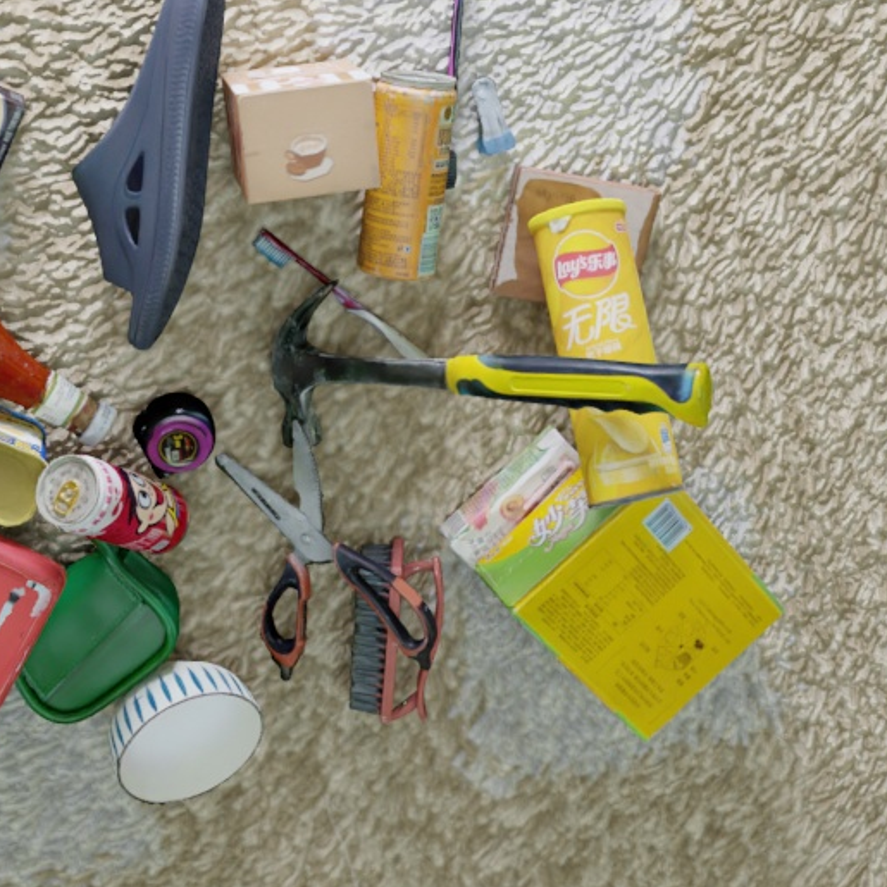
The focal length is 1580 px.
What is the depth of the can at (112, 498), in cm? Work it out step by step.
Edge pixels: (37, 483), (189, 522)
True size across the line of sight ≈ 11.1 cm
Size in pixels = √((189 − 37)² + (522 − 483)²) = 157 px
Depth = focal length × true size ÷ size in pixels = 1580 × 11.1 ÷ 157 = 111.7 cm
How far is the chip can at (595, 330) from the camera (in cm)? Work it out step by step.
Edge pixels: (575, 201), (640, 497)
True size across the line of sight ≈ 21.6 cm
Size in pixels = √((640 − 575)² + (497 − 201)²) = 303 px
Depth = focal length × true size ÷ size in pixels = 1580 × 21.6 ÷ 303 = 112.6 cm
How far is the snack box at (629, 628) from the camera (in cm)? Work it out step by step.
Edge pixels: (570, 673), (723, 534)
True size across the line of sight ≈ 16.0 cm
Size in pixels = √((723 − 570)² + (673 − 534)²) = 207 px
Depth = focal length × true size ÷ size in pixels = 1580 × 16.0 ÷ 207 = 122.1 cm
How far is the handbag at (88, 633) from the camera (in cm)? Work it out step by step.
Edge pixels: (134, 551), (58, 723)
True size across the line of sight ≈ 14.1 cm
Size in pixels = √((134 − 58)² + (723 − 551)²) = 188 px
Depth = focal length × true size ÷ size in pixels = 1580 × 14.1 ÷ 188 = 118.5 cm
